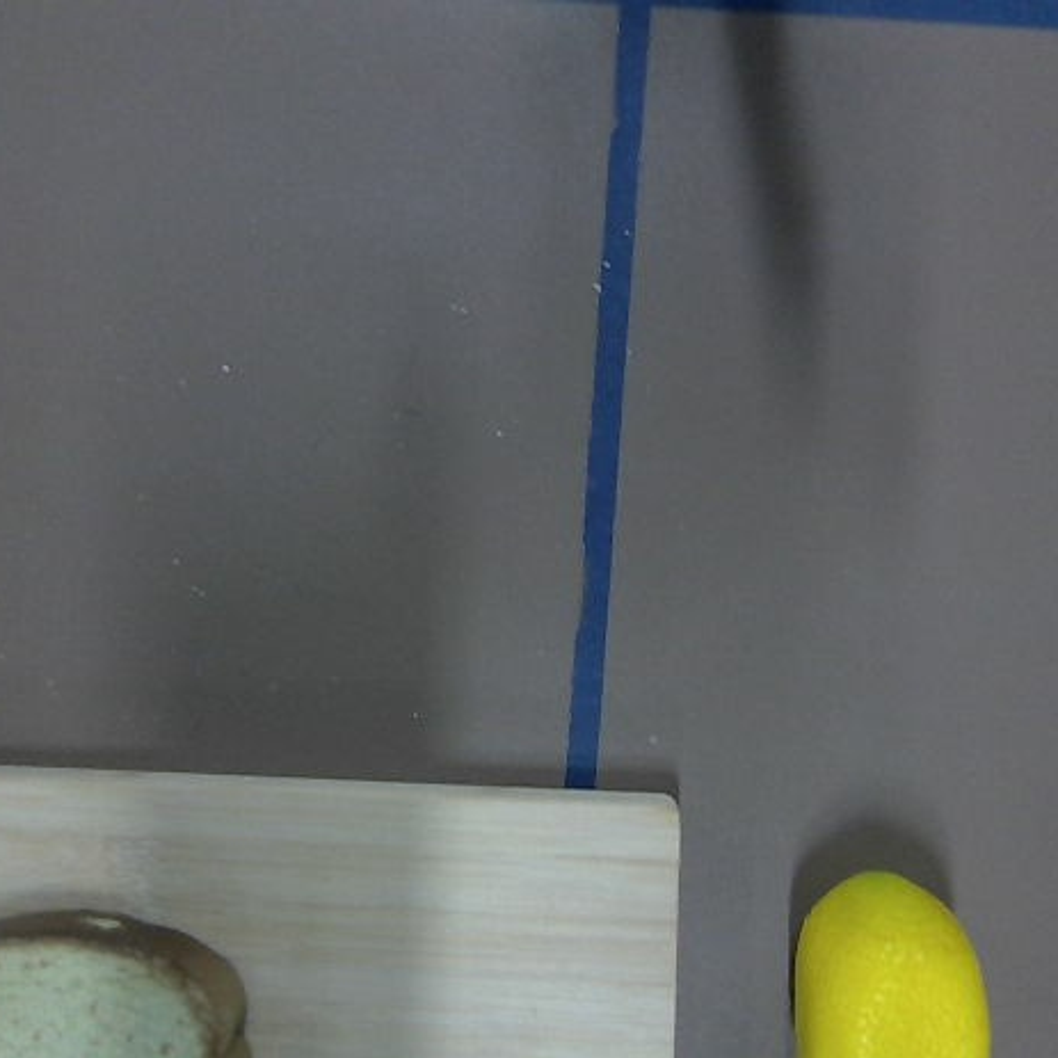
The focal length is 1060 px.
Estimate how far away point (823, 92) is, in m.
0.345
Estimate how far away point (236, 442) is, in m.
0.349
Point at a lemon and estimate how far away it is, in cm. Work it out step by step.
Pixel: (892, 1022)
Edges: (796, 983), (981, 983)
Apparent size = 981 - 796 = 185 px
Real size: about 5.1 cm
Distance from the camera = focal length * real size / apparent size = 1060 * 5.1 / 185 = 29.2 cm
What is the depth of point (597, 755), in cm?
33.9
